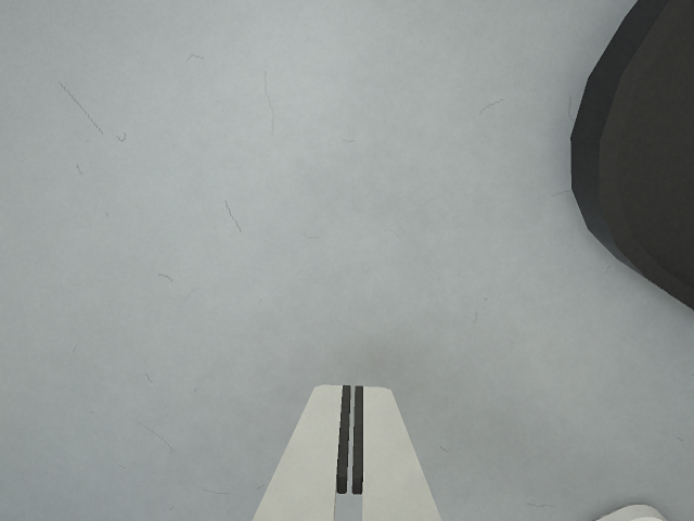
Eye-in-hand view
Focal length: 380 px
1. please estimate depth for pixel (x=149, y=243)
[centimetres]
11.9 cm.
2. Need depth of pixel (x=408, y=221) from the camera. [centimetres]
11.3 cm.
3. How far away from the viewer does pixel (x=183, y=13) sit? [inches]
3.7 in.
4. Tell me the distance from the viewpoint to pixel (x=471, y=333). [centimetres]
12.7 cm.
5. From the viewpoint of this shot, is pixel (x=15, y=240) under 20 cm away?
Yes.
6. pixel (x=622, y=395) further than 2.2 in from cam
Yes.
